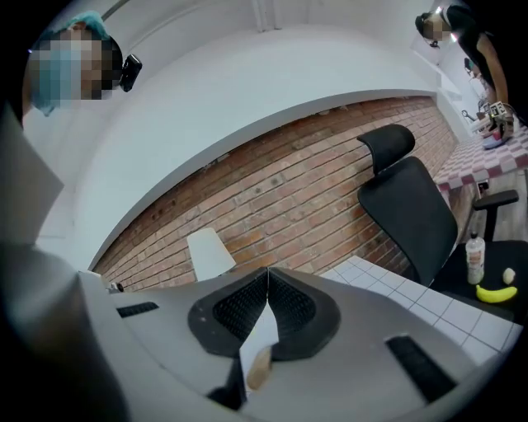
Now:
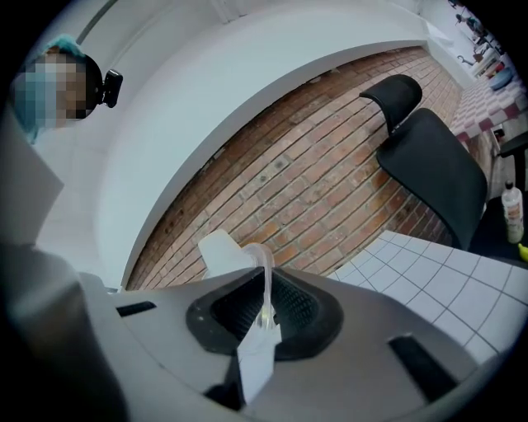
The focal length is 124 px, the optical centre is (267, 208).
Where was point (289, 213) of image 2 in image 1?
[274, 226]
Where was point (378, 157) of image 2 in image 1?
[358, 194]
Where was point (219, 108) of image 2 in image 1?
[234, 118]
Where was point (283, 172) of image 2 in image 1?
[276, 189]
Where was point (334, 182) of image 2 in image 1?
[318, 207]
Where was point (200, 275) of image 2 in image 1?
[180, 267]
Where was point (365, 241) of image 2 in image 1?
[335, 261]
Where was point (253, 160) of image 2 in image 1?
[253, 172]
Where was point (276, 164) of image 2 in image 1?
[272, 180]
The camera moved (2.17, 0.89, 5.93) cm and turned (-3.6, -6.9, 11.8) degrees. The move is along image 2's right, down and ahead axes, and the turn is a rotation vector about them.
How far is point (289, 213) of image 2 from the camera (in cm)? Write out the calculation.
Match in image 1: (274, 226)
Lens distortion: small
Without the rotation = (274, 226) rotated by (3.6, 6.9, -11.8) degrees = (292, 215)
Shift in x = 292 − 289 = 3 px, too small to triangulate
Depth by eye ≈ 47.0 cm
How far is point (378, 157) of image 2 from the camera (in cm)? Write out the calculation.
Match in image 1: (358, 194)
Lens distortion: too large to triangulate
Depth by eye ≈ 30.6 cm
